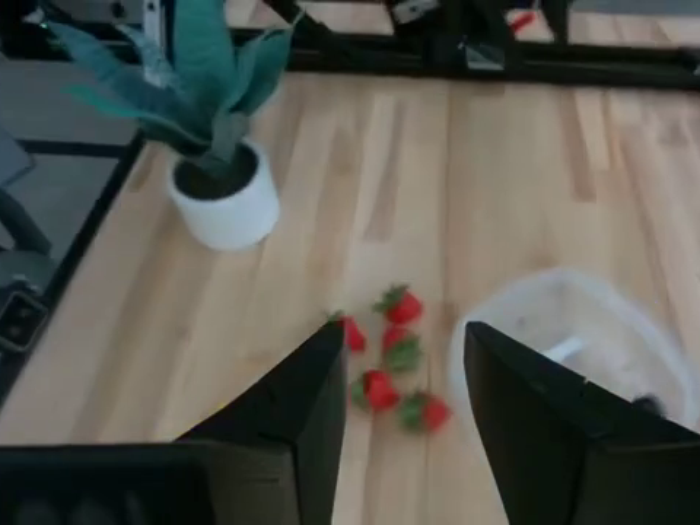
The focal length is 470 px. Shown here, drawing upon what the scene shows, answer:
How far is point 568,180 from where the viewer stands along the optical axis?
523 mm

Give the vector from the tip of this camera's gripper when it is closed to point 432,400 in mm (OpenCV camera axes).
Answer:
(49, 90, 261)

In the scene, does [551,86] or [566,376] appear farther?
[551,86]

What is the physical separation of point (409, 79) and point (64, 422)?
549mm

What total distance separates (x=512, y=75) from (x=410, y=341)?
1.370 feet

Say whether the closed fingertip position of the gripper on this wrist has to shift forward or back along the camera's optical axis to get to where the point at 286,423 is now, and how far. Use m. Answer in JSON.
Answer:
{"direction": "back", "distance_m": 0.047}

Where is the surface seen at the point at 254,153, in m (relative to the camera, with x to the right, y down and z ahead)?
(-0.093, -0.107, 0.471)

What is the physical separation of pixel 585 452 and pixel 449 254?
1.404 feet

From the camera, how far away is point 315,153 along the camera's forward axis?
56.8cm

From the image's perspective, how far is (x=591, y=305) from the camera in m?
0.43

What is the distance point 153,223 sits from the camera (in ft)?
1.71

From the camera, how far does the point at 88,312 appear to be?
18.33 inches

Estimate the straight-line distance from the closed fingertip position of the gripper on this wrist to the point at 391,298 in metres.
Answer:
0.32

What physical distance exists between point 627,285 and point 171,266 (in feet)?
1.49

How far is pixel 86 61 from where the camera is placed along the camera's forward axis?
1.256ft

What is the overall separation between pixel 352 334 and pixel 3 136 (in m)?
0.59

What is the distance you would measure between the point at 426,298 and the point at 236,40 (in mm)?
486

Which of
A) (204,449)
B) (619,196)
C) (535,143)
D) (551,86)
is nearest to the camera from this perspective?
(204,449)

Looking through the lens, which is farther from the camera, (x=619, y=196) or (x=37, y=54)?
(x=37, y=54)

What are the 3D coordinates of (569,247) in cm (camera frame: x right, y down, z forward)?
(22.5, -1.6, 47.4)

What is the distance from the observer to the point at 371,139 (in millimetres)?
577

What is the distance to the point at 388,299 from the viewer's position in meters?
0.43

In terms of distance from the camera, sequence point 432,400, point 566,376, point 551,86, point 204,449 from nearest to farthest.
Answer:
point 204,449 → point 566,376 → point 432,400 → point 551,86

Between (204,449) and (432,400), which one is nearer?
(204,449)

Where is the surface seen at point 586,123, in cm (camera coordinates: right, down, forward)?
(29.5, -17.3, 57.2)

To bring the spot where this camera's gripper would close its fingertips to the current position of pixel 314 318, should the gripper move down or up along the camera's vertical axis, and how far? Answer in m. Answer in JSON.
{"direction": "down", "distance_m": 0.034}

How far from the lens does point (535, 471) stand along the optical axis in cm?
7.2
